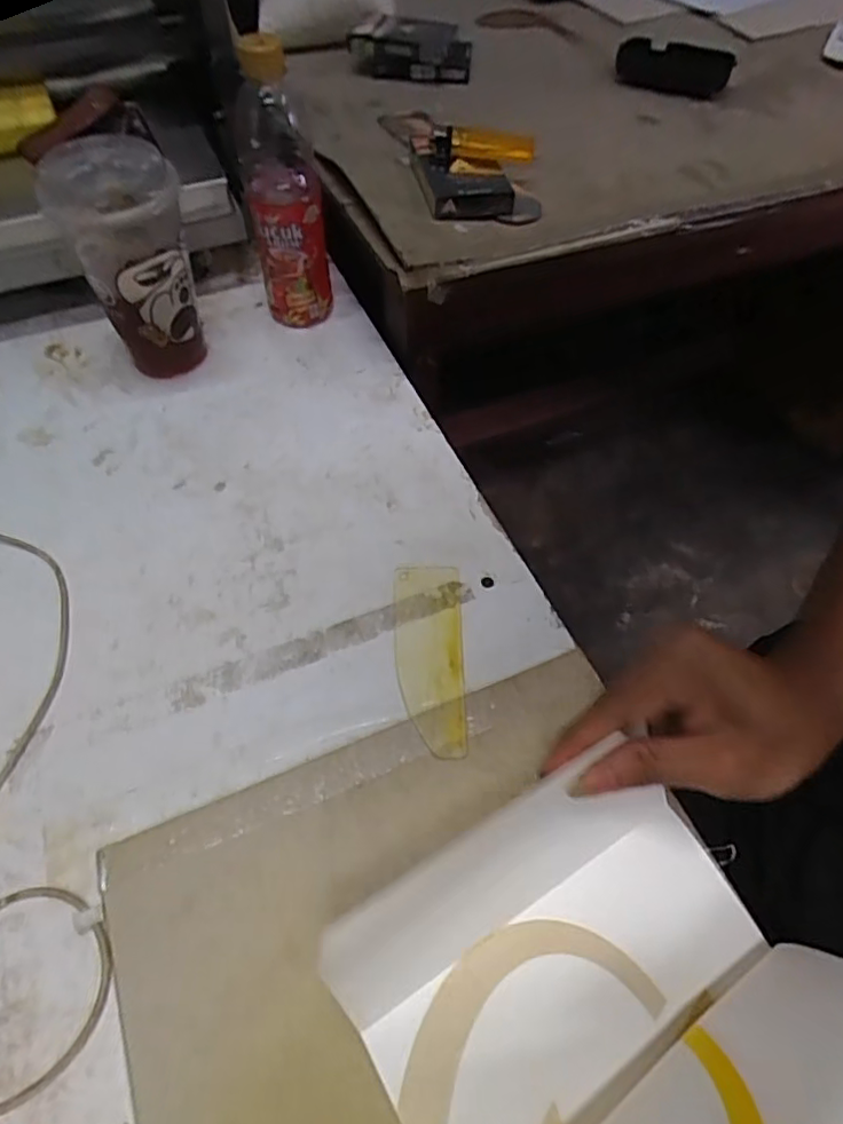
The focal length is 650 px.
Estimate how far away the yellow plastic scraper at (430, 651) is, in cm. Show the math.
Opposite edges: (428, 566), (436, 757)
Physical size ≈ 11.3 cm
Apparent size = √((436 − 428)² + (757 − 566)²) = 191 px
Depth = focal length × physical size / apparent size = 650 × 11.3 / 191 = 38.5 cm
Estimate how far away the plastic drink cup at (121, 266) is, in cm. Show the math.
Opposite edges: (71, 140), (203, 360)
Physical size ≈ 18.8 cm
Apparent size = √((203 − 71)² + (360 − 140)²) = 257 px
Depth = focal length × physical size / apparent size = 650 × 18.8 / 257 = 47.5 cm
